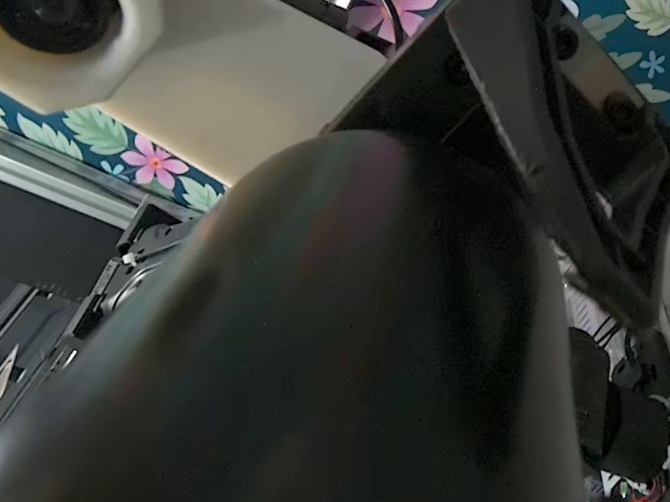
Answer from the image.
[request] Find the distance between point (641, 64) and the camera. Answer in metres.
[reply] 0.625 m
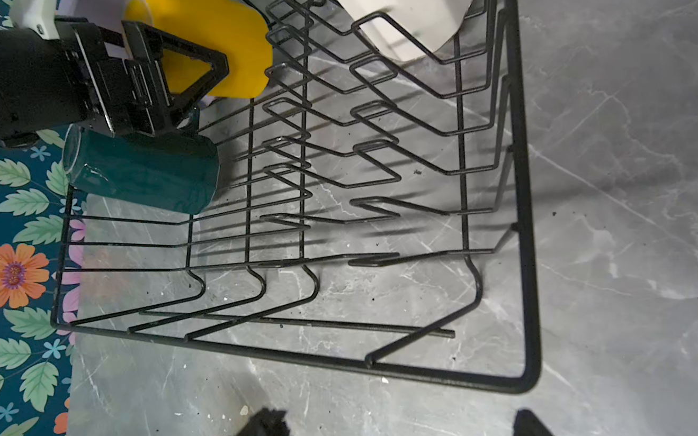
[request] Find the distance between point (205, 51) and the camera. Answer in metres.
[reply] 0.293 m
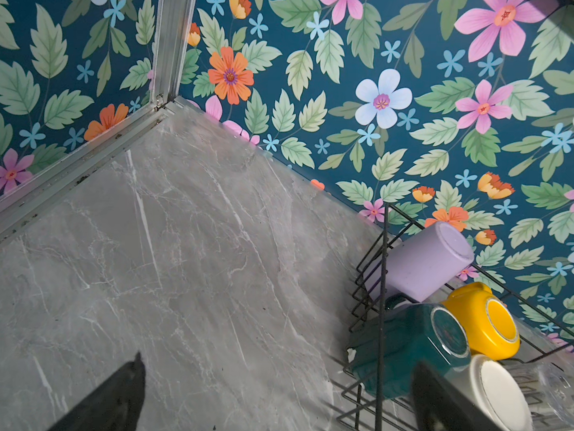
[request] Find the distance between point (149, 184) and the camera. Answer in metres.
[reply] 0.370 m
